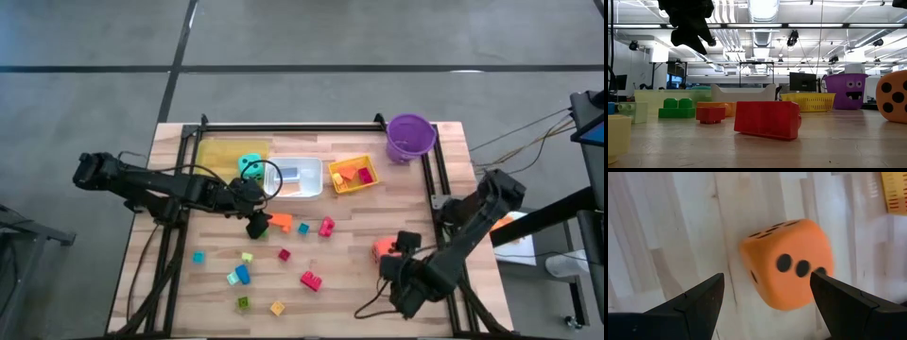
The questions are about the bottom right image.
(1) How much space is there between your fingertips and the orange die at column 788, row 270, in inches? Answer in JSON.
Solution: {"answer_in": 1.5}
